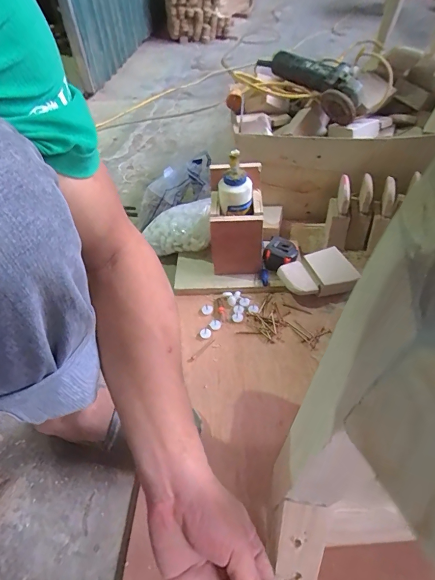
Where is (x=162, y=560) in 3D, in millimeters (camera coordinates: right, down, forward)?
(-44, 217, 294)

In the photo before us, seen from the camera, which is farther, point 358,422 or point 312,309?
point 312,309

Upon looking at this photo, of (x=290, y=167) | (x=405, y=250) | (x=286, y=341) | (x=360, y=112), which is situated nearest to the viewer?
(x=405, y=250)

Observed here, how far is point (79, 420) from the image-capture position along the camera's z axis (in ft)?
1.533

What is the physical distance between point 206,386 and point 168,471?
0.290m

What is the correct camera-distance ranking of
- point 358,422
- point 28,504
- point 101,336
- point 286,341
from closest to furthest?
point 358,422 < point 101,336 < point 28,504 < point 286,341

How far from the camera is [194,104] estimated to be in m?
1.656

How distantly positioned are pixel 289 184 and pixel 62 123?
0.672 metres

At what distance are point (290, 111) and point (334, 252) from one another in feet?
1.634

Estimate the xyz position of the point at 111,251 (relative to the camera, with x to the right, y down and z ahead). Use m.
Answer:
(-0.099, -0.036, 0.341)

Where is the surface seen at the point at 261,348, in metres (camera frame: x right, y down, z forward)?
(0.077, 0.103, 0.642)

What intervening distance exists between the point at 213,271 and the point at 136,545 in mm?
485

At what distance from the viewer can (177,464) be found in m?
0.311

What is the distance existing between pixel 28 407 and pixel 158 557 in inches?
6.46

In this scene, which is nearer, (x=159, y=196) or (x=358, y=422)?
(x=358, y=422)

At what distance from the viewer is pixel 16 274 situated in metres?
0.199

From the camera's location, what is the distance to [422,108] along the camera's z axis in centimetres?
81.3

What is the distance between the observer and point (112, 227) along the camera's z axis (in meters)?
0.326

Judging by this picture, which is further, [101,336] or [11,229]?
[101,336]

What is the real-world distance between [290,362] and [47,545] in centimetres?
42.4

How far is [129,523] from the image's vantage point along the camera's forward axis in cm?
47.1

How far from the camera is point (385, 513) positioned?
1.234ft

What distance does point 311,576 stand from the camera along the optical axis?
32.0 centimetres
